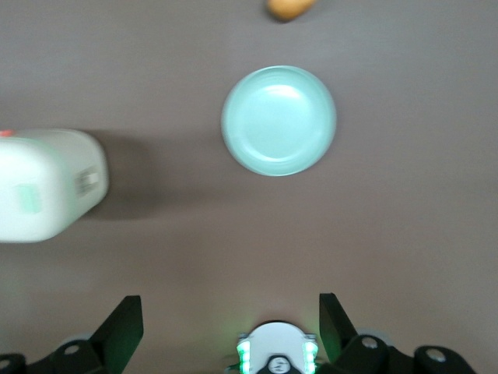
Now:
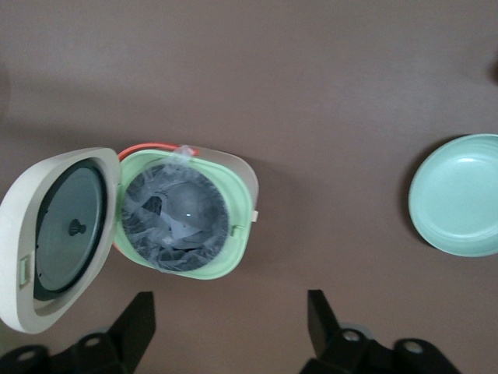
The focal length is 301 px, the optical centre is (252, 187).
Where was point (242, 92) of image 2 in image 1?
[66, 73]
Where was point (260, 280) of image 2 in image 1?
[137, 233]
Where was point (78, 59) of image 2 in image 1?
out of view
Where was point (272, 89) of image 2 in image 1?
[90, 65]
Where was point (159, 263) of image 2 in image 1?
out of view
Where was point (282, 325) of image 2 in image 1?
[168, 267]
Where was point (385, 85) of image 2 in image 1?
[181, 41]
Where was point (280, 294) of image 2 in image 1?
[157, 241]
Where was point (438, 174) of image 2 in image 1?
[248, 110]
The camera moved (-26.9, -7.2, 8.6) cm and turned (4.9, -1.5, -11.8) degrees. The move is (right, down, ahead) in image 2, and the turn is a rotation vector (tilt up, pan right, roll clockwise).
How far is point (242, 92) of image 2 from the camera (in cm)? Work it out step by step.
In image 1: (66, 73)
Lens distortion: small
Corrected for the turn = (66, 73) rotated by (-4.9, 1.5, 11.8) degrees = (106, 70)
Parallax in x = 106 - 242 = -136 px
Pixels from centre = 106 - 252 = -146 px
Depth = (focal length × move right - pixels from centre × move ahead) / parallax = (301 × (-26.9) - (-146) × 8.6) / (-136) = (-8096.9 - (-1255.6)) / (-136) = -6841.3 / (-136) = 50.3 cm
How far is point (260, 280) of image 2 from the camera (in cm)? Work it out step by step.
In image 1: (137, 233)
Lens distortion: small
Corrected for the turn = (137, 233) rotated by (-4.9, 1.5, 11.8) degrees = (135, 235)
Parallax in x = 135 - 260 = -125 px
Pixels from centre = 135 - 252 = -117 px
Depth = (focal length × move right - pixels from centre × move ahead) / parallax = (301 × (-26.9) - (-117) × 8.6) / (-125) = (-8096.9 - (-1006.2)) / (-125) = -7090.7 / (-125) = 56.7 cm
